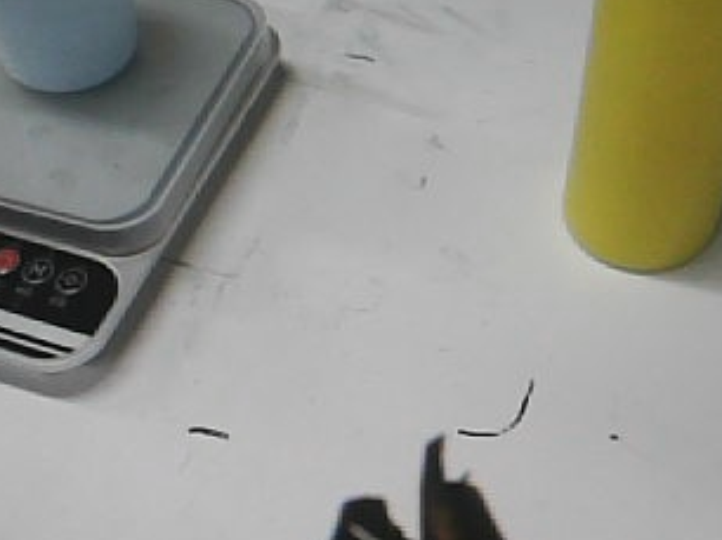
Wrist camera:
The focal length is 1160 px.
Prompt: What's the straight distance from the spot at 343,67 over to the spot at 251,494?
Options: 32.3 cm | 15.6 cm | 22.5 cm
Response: 22.5 cm

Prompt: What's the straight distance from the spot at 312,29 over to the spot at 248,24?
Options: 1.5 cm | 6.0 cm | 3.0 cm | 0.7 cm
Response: 6.0 cm

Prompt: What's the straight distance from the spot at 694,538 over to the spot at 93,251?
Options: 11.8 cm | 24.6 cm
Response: 24.6 cm

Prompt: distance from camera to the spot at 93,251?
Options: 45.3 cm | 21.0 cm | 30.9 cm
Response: 45.3 cm

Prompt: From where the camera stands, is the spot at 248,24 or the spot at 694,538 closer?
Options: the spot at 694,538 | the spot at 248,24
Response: the spot at 694,538

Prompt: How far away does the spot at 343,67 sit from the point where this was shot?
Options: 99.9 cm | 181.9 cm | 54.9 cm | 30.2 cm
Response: 54.9 cm

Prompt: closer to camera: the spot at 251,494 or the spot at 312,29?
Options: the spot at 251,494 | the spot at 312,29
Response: the spot at 251,494

